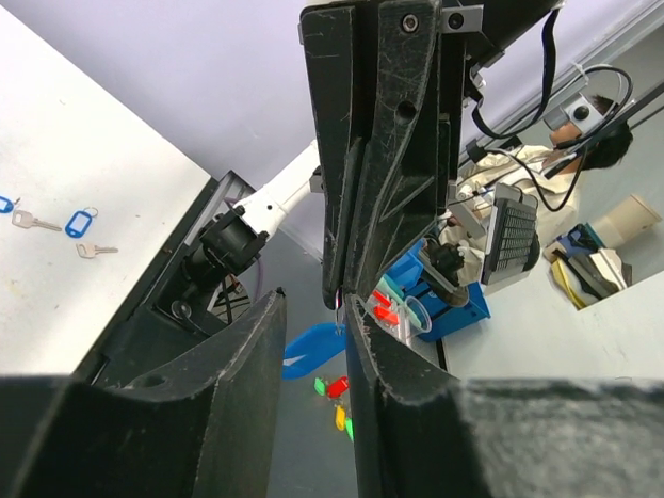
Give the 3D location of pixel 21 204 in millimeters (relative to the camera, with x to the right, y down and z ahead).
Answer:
(-383, -55, 508)

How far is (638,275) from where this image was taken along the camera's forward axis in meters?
2.461

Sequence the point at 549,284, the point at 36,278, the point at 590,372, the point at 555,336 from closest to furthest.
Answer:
1. the point at 36,278
2. the point at 590,372
3. the point at 555,336
4. the point at 549,284

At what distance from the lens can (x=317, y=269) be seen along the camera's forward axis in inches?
36.17

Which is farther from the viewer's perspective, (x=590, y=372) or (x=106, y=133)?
(x=590, y=372)

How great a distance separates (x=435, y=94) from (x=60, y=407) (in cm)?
17.9

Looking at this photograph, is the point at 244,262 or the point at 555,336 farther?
the point at 555,336

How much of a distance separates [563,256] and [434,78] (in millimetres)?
2937

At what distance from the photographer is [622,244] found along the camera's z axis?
264.5 centimetres

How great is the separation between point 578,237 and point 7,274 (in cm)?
308.3

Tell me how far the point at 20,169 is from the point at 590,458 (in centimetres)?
66.8

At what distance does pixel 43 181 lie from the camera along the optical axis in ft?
1.794

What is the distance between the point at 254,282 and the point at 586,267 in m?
2.466

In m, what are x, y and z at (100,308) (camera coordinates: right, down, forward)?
(-0.285, 0.074, 0.508)

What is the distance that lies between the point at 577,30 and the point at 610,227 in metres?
2.479

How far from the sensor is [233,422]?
0.073 meters

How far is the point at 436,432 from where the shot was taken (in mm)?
35

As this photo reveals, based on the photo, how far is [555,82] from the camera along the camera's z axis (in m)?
0.697

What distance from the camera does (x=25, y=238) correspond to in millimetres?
488

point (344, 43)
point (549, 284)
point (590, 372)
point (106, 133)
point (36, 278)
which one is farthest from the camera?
point (549, 284)

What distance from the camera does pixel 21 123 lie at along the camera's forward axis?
573mm

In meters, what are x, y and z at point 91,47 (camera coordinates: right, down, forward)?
(-0.433, -0.362, 0.742)
